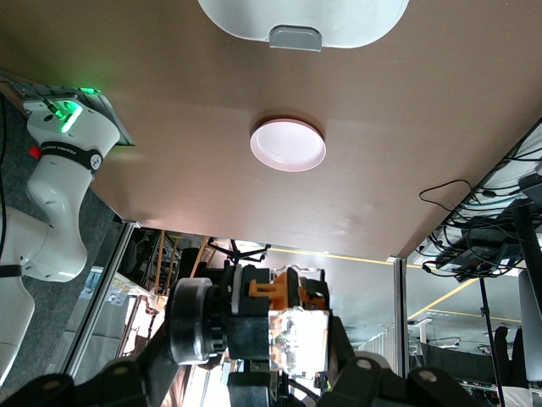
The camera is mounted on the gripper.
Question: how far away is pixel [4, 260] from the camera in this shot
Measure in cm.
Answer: 55.9cm

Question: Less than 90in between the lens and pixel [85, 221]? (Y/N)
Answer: Y

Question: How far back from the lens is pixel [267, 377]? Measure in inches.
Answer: 5.2in

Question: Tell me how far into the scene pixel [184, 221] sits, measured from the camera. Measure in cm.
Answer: 135.0cm

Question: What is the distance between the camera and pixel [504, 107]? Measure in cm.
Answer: 61.9cm

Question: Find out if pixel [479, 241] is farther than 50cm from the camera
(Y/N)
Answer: Y

